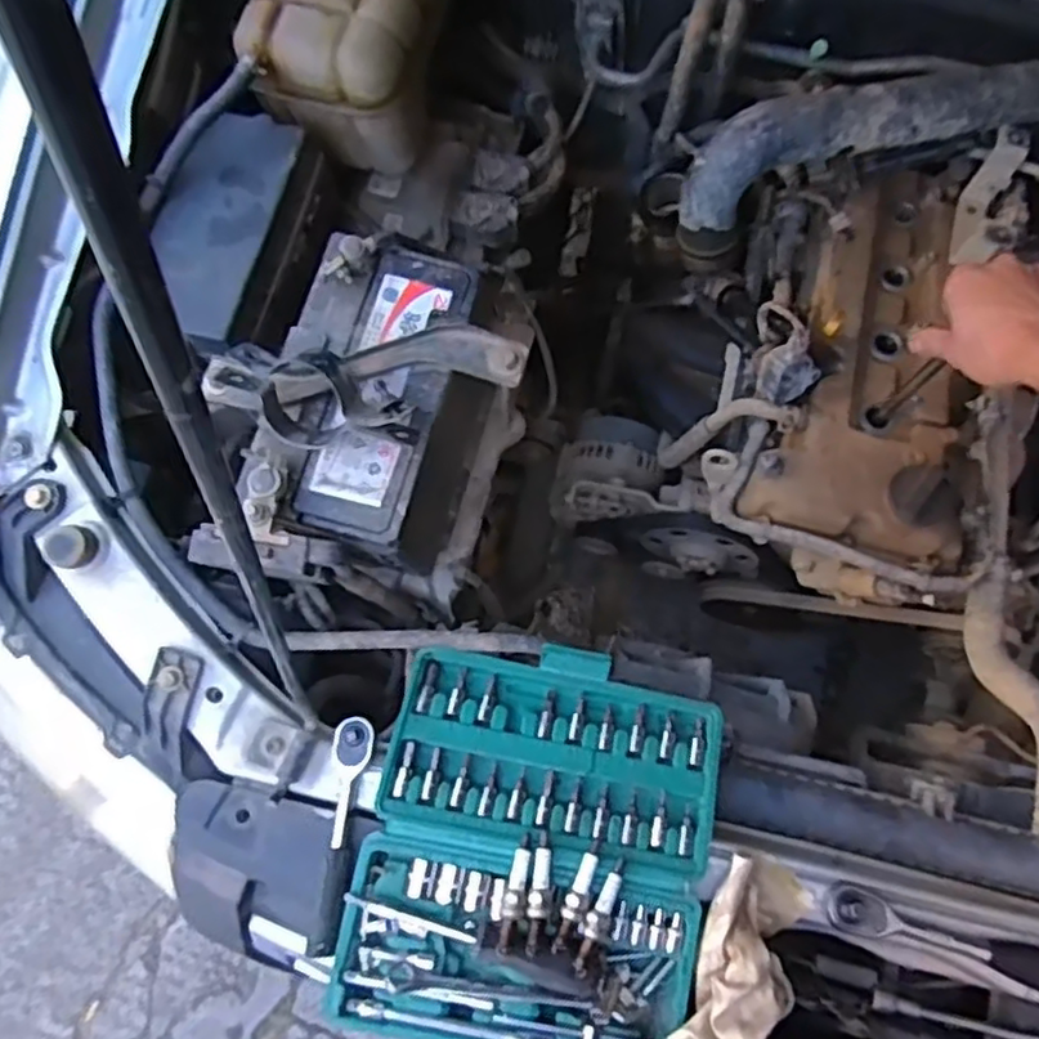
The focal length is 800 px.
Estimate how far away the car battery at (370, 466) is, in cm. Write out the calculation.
Opposite edges: (423, 252), (334, 537)
Physical span ~ 26.2 cm
Span in the image = sqrt((423 - 334)**2 + (537 - 252)**2) = 299 px
Depth = focal length * physical span / span in the image = 800 * 26.2 / 299 = 70.1 cm
